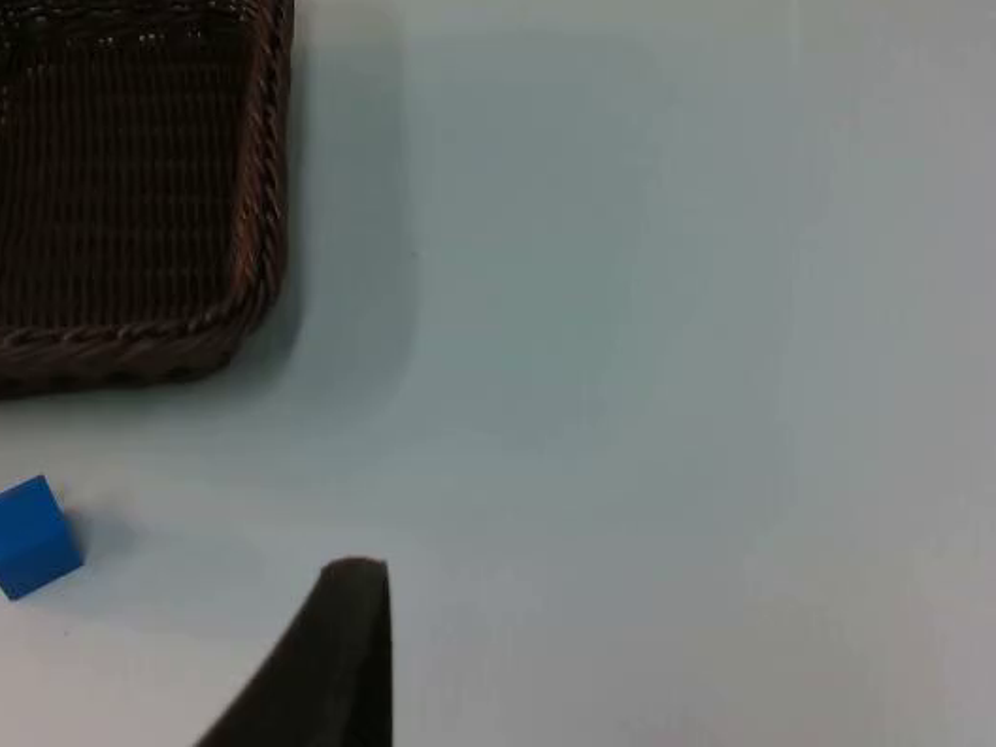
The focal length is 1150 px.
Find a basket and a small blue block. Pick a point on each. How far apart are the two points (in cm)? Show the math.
Basket: at (61, 119), depth: about 59.1 cm
Small blue block: at (19, 525), depth: about 40.9 cm
Difference across the image: about 18.2 cm
Depth difference = 59.1 - 40.9 = 18.2 cm
Straight-line distance = sqrt(difference across the image^2 + depth difference^2) = sqrt(18.2^2 + 18.2^2) = 25.7 cm
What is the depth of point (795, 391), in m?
0.477
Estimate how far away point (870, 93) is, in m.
0.600
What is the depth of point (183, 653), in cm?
40.8
